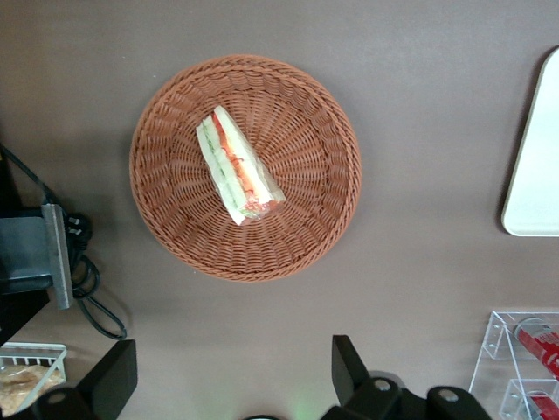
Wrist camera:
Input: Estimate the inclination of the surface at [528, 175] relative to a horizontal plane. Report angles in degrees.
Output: 0
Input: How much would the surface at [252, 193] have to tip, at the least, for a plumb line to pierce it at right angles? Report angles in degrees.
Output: 40
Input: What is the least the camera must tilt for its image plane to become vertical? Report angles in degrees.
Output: 71
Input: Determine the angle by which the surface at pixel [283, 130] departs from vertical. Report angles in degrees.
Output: 81
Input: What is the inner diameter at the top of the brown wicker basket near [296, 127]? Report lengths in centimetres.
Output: 27
